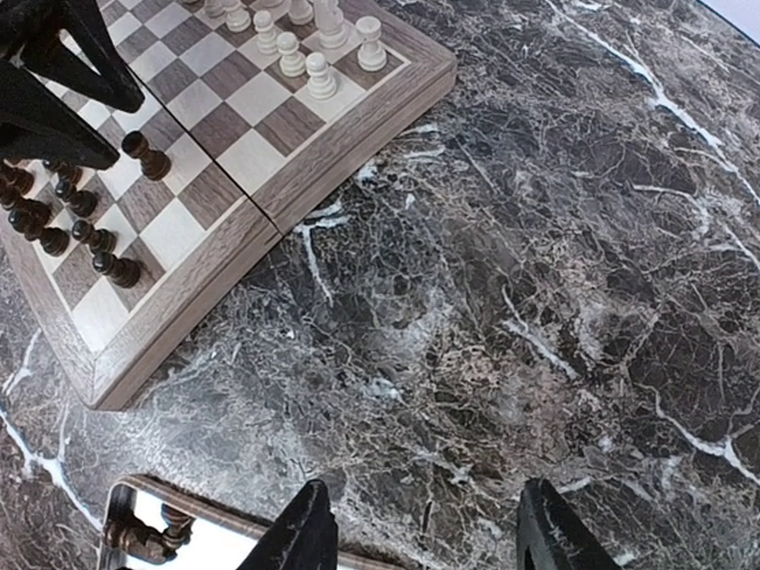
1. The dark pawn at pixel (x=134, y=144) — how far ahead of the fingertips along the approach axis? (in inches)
roughly 5.9 in
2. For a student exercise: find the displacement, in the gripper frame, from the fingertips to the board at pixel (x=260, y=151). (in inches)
3.5 in left; 1.6 in up; 7.0 in forward
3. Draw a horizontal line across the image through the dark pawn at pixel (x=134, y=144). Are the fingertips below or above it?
below
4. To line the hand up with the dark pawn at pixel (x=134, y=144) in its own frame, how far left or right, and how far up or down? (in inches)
5.9 in left; 2.2 in up
